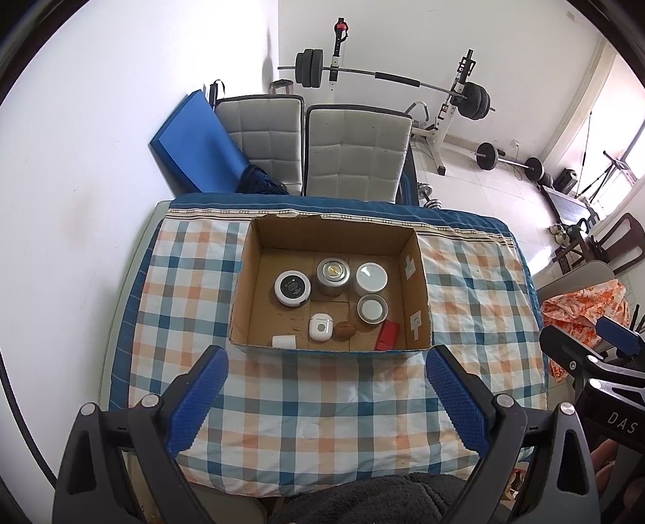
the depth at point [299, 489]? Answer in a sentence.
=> It's about 12.9 inches away.
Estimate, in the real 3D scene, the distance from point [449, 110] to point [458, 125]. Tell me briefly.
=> Roughly 19.7 inches in a straight line.
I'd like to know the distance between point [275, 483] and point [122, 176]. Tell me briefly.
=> Around 31.2 inches, point to point.
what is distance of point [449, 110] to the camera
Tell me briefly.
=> Approximately 65.5 inches.
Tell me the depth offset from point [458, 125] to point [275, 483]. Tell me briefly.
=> -67.4 inches.
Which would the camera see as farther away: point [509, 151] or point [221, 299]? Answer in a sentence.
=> That's point [509, 151].
